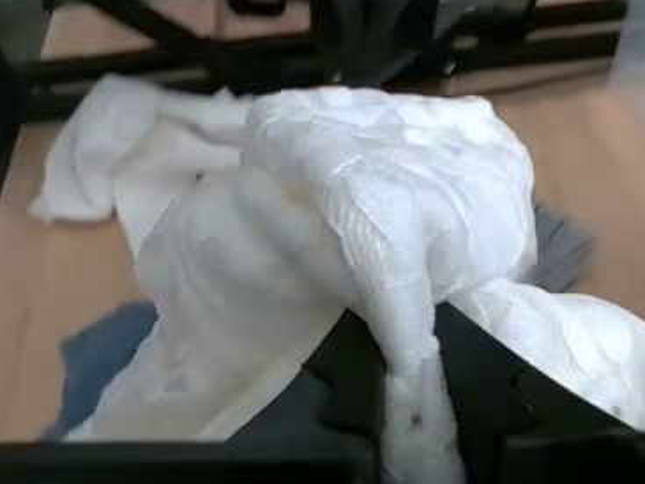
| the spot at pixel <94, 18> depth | 23.8 in |
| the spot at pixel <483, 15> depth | 12.7 in |
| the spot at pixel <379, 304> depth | 3.4 in |
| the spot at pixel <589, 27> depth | 21.6 in |
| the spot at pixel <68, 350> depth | 15.7 in |
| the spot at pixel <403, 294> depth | 3.4 in |
